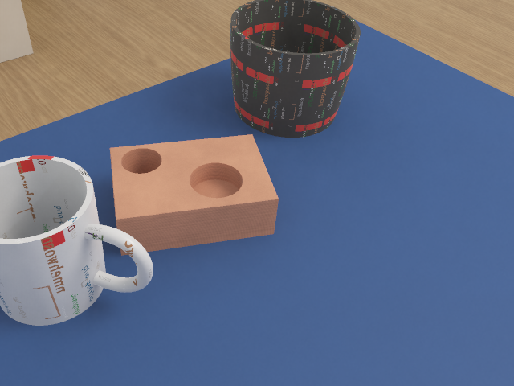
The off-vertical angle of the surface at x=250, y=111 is 7°.
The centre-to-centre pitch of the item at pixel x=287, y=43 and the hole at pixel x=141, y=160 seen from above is 199 mm.
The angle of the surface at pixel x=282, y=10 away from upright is 1°.
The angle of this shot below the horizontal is 43°.
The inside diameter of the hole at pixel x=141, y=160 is 33 mm.
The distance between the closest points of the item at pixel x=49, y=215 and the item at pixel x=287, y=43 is 203 mm.
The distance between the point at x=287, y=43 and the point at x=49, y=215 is 327 mm.
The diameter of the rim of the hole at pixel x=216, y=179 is 42 mm.
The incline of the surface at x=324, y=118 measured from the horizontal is 83°.
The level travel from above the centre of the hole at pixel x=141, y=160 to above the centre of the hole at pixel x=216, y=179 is 64 mm.
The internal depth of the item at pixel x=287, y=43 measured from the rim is 92 mm.
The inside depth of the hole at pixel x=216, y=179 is 18 mm.
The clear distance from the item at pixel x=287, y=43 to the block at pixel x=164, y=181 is 54 mm.
